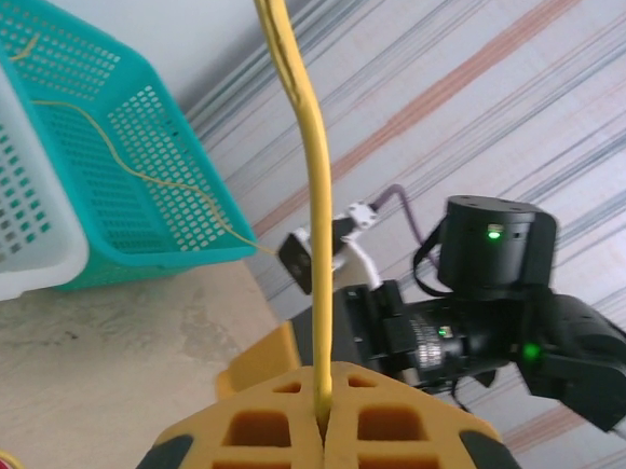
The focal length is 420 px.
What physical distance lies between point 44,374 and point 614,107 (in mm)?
777

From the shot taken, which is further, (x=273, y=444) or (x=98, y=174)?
(x=98, y=174)

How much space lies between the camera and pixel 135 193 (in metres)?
0.58

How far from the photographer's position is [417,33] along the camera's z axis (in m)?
0.70

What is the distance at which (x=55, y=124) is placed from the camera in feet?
1.73

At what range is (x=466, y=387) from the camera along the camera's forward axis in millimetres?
676

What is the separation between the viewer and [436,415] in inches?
2.68

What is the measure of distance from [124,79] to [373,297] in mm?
540

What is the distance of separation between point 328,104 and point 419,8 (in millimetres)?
219

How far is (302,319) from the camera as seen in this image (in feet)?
0.69

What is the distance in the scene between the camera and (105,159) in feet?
1.86

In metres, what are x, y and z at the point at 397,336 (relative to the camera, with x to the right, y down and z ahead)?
(0.046, 0.055, 0.228)

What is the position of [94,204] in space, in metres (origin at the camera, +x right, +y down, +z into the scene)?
(-0.260, -0.036, 0.501)

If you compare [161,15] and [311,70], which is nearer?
[161,15]

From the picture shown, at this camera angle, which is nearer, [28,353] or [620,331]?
[620,331]

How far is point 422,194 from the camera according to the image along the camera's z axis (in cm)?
70.3

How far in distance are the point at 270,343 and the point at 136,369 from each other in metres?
0.27

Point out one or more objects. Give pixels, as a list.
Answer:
- cable [301,112]
